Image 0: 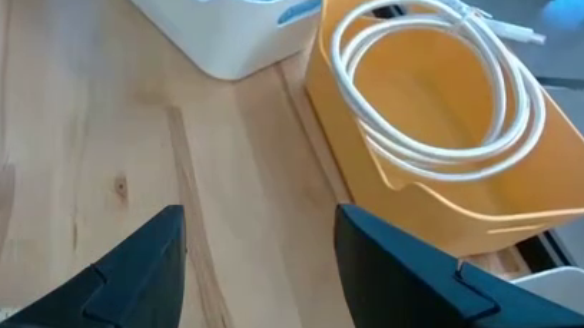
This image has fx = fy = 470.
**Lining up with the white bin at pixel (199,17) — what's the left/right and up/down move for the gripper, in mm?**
left 31, up 30

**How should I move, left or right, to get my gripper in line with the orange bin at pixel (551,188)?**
right

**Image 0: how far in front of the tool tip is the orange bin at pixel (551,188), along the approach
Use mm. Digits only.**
166

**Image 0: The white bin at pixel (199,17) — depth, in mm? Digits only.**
333

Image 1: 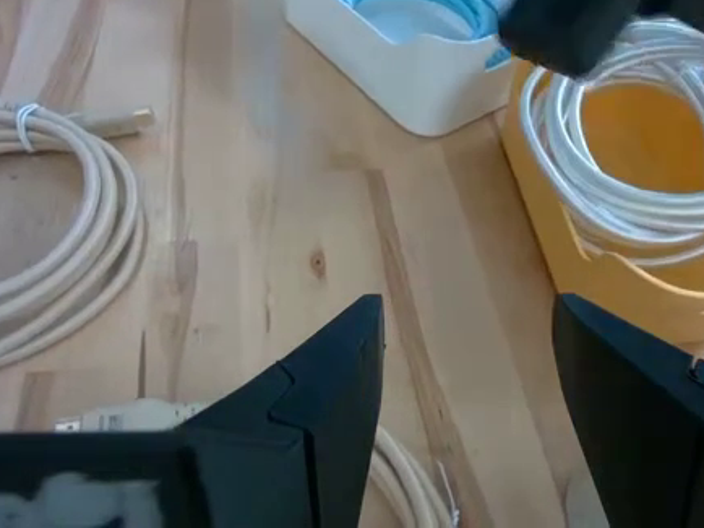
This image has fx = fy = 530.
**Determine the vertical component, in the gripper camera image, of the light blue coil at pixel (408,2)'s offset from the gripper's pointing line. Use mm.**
up 85

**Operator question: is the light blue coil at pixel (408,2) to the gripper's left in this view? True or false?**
true

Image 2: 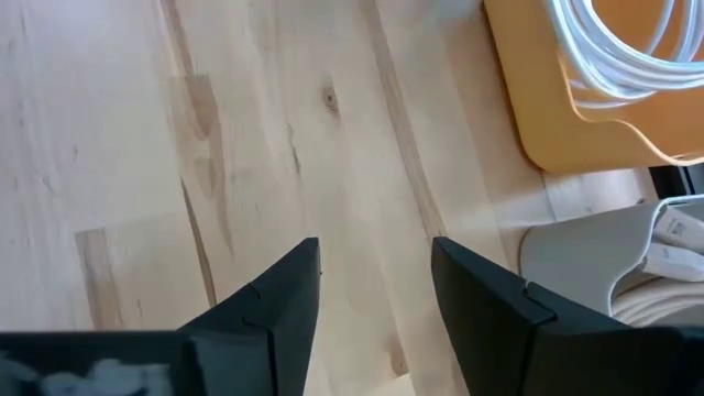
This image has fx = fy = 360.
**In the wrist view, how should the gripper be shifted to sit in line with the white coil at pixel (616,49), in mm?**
right 136, up 64

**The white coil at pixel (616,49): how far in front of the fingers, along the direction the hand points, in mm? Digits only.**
116

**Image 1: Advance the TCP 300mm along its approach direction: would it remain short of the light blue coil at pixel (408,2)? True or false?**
true

